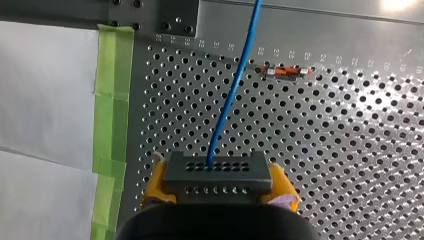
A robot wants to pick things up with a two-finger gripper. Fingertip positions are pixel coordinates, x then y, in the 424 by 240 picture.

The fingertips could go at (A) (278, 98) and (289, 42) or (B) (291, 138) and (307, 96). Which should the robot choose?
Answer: A

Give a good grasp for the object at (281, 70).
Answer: [[280, 87], [285, 54]]

